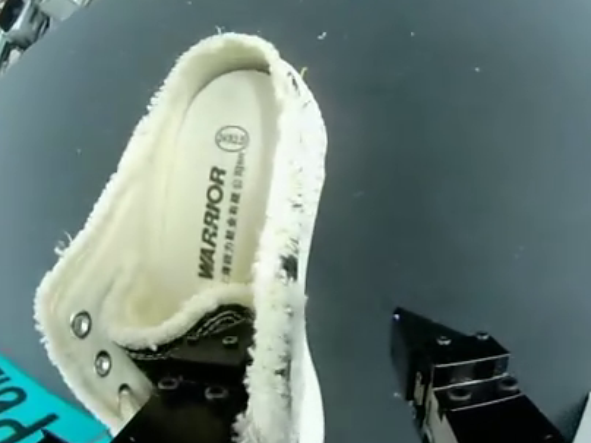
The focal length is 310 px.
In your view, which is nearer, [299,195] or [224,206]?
[299,195]

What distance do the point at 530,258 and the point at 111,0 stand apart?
0.377 metres

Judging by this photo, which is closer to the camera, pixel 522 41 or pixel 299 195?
pixel 299 195

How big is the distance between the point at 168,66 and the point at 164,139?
3.56 inches

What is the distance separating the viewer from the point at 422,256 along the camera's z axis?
14.1cm

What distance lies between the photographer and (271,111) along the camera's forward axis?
12.0 cm

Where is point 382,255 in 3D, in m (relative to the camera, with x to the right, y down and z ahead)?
(0.042, 0.017, 0.145)

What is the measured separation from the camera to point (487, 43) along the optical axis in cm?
12.9

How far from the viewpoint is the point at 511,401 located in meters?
0.056

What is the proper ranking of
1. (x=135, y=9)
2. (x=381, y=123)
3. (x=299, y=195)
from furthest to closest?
1. (x=135, y=9)
2. (x=381, y=123)
3. (x=299, y=195)

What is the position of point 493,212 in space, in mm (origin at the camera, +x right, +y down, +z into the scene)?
(98, -3, 132)

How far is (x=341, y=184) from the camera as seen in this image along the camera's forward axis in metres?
0.149

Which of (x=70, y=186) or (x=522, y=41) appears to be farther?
(x=70, y=186)

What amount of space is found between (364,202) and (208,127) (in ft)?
0.263

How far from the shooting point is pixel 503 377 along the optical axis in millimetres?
65

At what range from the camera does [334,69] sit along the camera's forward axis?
0.149 meters

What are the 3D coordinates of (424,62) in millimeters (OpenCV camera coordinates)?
(67, -85, 138)

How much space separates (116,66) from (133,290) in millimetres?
177

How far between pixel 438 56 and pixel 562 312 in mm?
163

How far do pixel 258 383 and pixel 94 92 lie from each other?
0.773 ft

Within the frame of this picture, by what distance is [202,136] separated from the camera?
12.3 centimetres

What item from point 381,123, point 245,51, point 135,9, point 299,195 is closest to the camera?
point 299,195

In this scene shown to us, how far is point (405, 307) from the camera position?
0.143 m
